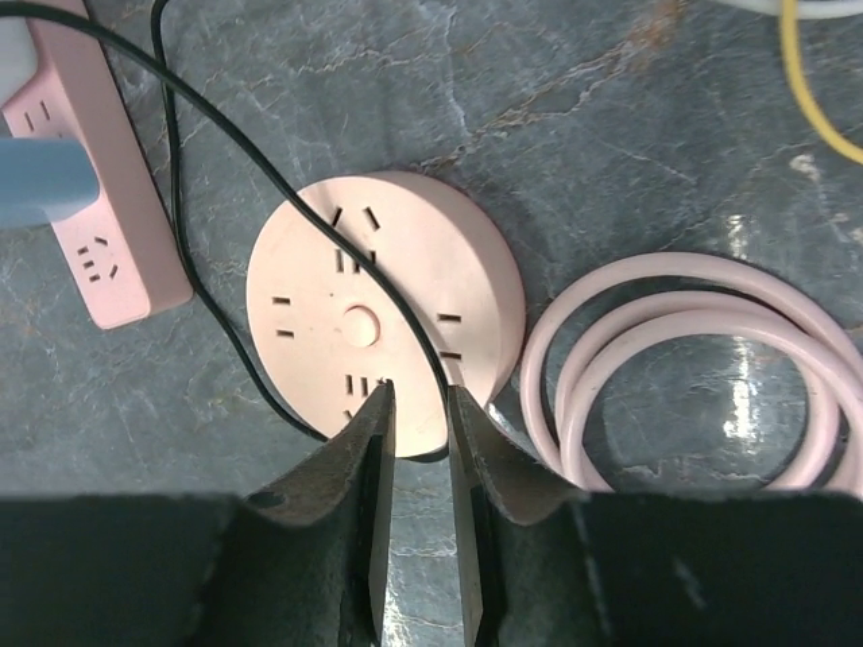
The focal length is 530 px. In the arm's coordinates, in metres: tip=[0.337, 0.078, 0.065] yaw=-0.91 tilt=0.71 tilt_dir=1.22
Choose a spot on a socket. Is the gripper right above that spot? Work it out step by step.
Socket: at (331, 337)
Where the gripper would land: (454, 369)
Offset right in the picture ~ -0.048 m
Offset up in the picture ~ 0.005 m
Picture right, in the arm's axes = (cos(yaw), sin(yaw)) = (cos(-0.91), sin(-0.91)) = (0.614, -0.790)
Picture up, in the arm's axes = (-sin(yaw), cos(yaw)) = (0.790, 0.614)
Move = offset right * picture right + offset up * picture up = -0.048 * (0.614, -0.790) + 0.005 * (0.790, 0.614) = (-0.026, 0.041) m
New position = tip + move = (0.337, 0.078) + (-0.026, 0.041) = (0.311, 0.119) m
Distance to move = sqrt((-0.026)**2 + 0.041**2) = 0.049 m
Lined up (within 0.02 m)? 0.049 >= 0.02, so no
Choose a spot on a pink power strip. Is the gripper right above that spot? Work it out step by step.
Pink power strip: at (117, 245)
Where the gripper would land: (454, 369)
Offset right in the picture ~ -0.153 m
Offset up in the picture ~ 0.033 m
Picture right, in the arm's axes = (cos(yaw), sin(yaw)) = (cos(-0.91), sin(-0.91)) = (0.614, -0.790)
Picture up, in the arm's axes = (-sin(yaw), cos(yaw)) = (0.790, 0.614)
Move = offset right * picture right + offset up * picture up = -0.153 * (0.614, -0.790) + 0.033 * (0.790, 0.614) = (-0.068, 0.141) m
New position = tip + move = (0.337, 0.078) + (-0.068, 0.141) = (0.269, 0.219) m
Distance to move = sqrt((-0.068)**2 + 0.141**2) = 0.157 m
Lined up (within 0.02 m)? 0.157 >= 0.02, so no
